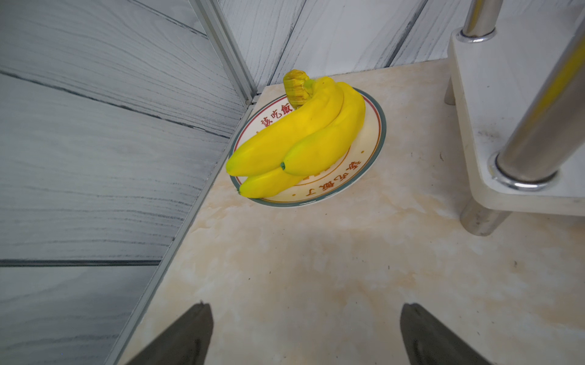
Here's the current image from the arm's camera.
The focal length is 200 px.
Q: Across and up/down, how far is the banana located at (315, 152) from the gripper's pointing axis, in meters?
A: Shift 0.015 m to the right and 0.035 m up.
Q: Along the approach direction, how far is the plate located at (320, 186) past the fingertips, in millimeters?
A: 135 mm along the approach axis.
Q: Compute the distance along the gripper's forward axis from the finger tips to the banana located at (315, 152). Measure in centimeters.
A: Roughly 11.9 cm ahead of the tips.
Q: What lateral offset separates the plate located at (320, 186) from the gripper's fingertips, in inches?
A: 0.9 in to the right, more or less.
